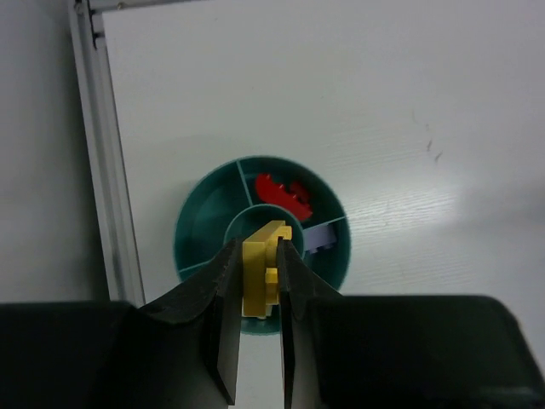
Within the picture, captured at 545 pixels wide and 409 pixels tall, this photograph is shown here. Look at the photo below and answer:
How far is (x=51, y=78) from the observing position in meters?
0.386

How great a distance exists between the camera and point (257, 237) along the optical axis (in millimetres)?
153

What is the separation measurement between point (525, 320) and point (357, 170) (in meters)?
0.262

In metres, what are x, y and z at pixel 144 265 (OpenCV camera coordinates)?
(-0.142, 0.065, 0.358)

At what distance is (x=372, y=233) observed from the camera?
0.379 m

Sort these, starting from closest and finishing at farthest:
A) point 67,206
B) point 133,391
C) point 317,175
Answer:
point 133,391 → point 317,175 → point 67,206

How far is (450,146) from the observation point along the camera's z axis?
395 millimetres

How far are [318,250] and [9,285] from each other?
0.889 ft

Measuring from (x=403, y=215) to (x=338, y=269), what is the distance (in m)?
0.133

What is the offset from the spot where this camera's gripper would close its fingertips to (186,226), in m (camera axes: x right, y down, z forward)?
(-0.075, 0.001, 0.153)

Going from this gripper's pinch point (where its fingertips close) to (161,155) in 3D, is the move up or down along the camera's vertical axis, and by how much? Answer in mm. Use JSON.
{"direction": "up", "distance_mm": 73}

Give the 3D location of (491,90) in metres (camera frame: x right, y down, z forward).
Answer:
(0.264, -0.140, 0.404)

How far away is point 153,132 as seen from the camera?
1.217 ft

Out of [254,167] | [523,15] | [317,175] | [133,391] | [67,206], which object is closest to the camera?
[133,391]

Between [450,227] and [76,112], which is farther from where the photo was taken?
[76,112]

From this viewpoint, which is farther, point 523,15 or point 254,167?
point 523,15

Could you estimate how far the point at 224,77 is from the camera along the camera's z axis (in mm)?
382

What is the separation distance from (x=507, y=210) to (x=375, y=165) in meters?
0.168

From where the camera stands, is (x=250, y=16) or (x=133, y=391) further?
(x=250, y=16)

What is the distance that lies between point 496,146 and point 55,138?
518 millimetres

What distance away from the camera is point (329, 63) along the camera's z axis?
0.393 metres

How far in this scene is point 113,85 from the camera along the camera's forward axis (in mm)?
373

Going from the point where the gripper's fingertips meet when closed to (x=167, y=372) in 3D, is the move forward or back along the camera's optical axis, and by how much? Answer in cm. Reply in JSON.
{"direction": "back", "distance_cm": 10.1}

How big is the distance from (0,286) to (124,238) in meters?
0.119

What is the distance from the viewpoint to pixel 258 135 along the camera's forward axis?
37.9 centimetres

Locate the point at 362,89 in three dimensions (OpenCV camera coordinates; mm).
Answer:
(102, -136, 393)

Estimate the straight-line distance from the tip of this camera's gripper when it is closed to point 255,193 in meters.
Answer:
0.175
